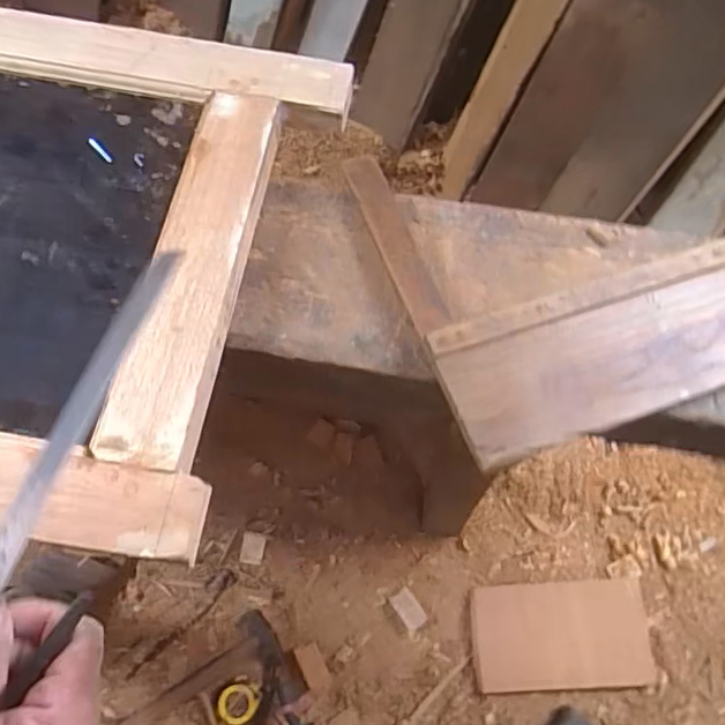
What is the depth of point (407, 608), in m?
1.018
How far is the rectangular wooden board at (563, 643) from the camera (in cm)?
100.0
